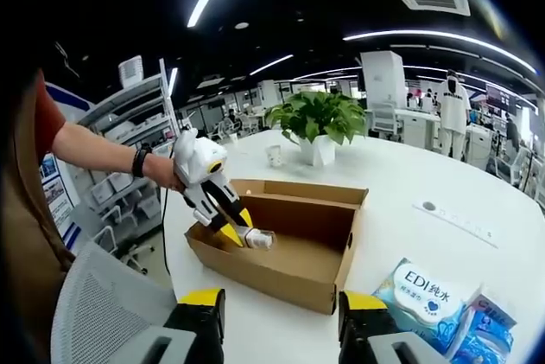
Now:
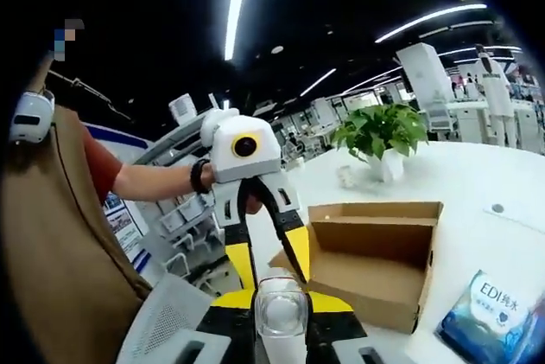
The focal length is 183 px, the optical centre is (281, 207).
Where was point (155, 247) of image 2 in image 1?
[85, 220]
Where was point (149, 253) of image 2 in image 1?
[79, 227]
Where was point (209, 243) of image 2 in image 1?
[136, 216]
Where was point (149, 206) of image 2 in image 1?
[82, 174]
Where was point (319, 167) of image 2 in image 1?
[251, 145]
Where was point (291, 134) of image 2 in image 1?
[231, 111]
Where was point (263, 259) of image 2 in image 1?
[179, 231]
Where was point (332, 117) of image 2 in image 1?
[276, 100]
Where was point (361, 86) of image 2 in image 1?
[313, 76]
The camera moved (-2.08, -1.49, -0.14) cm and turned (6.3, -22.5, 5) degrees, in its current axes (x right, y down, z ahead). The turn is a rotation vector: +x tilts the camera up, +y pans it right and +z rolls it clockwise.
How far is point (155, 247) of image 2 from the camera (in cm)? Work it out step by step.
Match in image 1: (85, 220)
Lens distortion: too large to triangulate
Estimated depth: about 165.6 cm
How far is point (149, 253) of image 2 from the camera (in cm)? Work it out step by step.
Match in image 1: (79, 227)
Lens distortion: too large to triangulate
Estimated depth: about 149.3 cm
